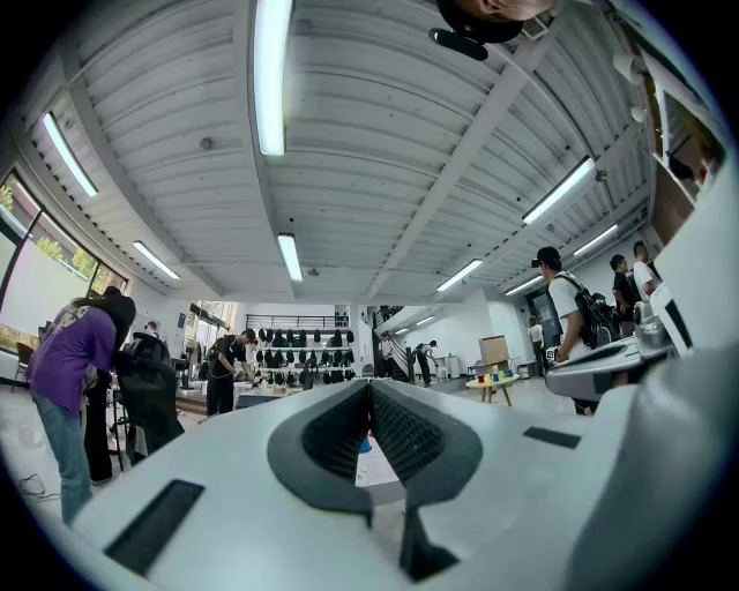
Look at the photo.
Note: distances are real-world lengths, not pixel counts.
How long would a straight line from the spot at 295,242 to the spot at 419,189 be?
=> 1.65m.
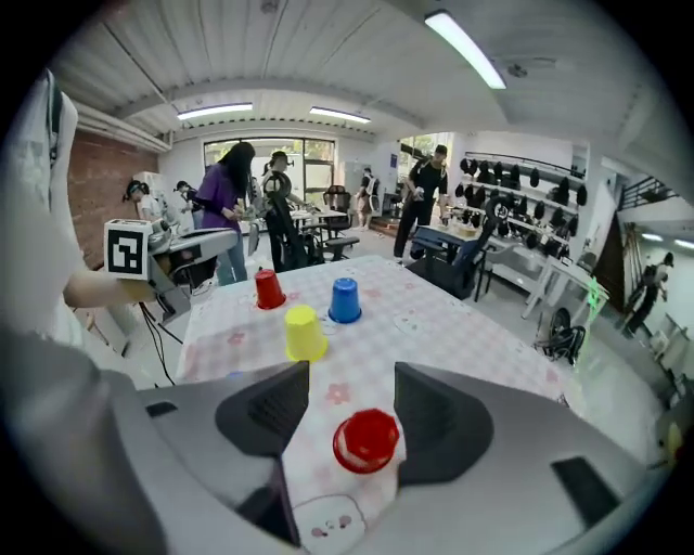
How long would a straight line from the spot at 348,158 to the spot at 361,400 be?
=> 5.43m.
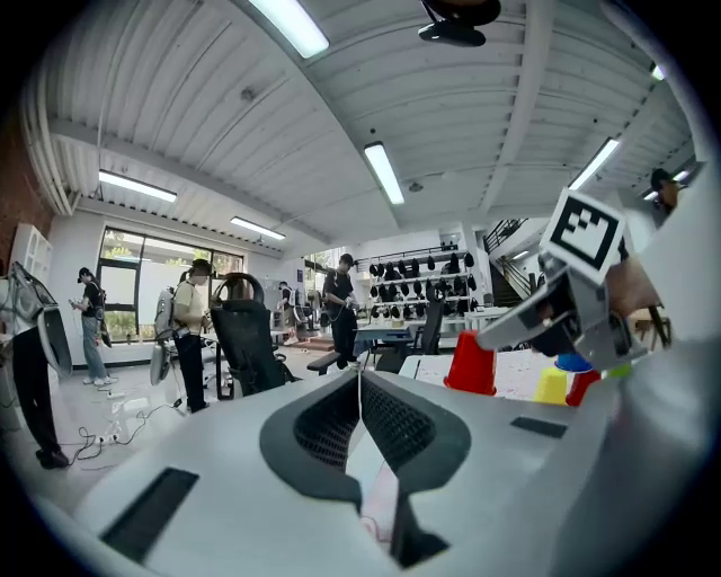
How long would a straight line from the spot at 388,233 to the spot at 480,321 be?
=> 2.74m.
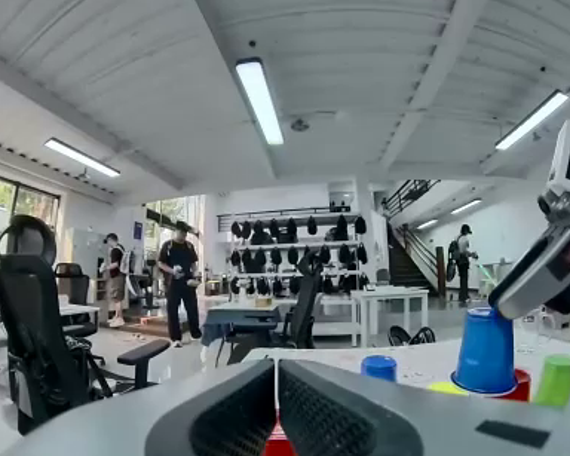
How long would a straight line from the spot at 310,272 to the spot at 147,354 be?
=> 0.98m.
